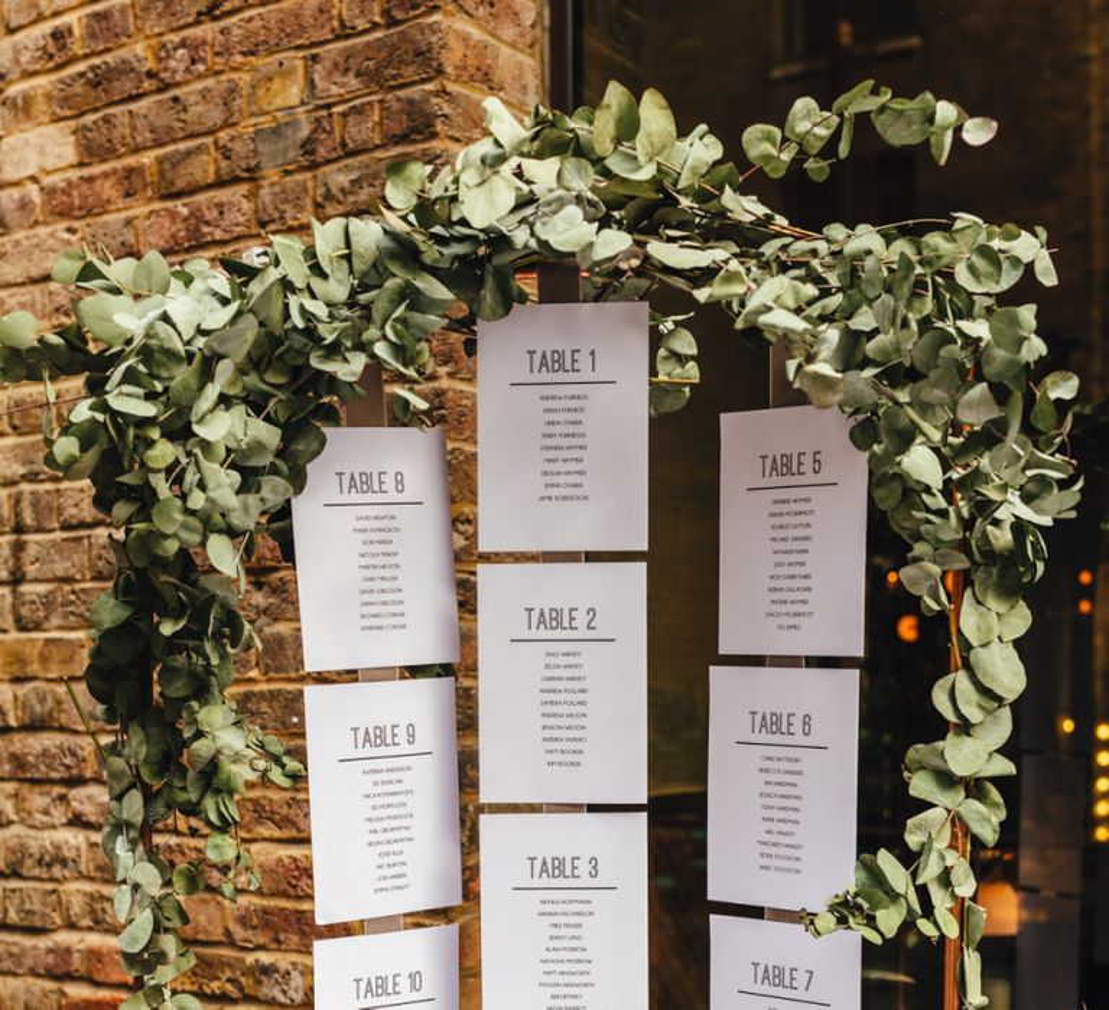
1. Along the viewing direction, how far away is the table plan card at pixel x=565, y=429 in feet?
7.5
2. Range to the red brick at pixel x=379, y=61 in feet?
10.2
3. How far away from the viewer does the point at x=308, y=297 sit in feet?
7.3
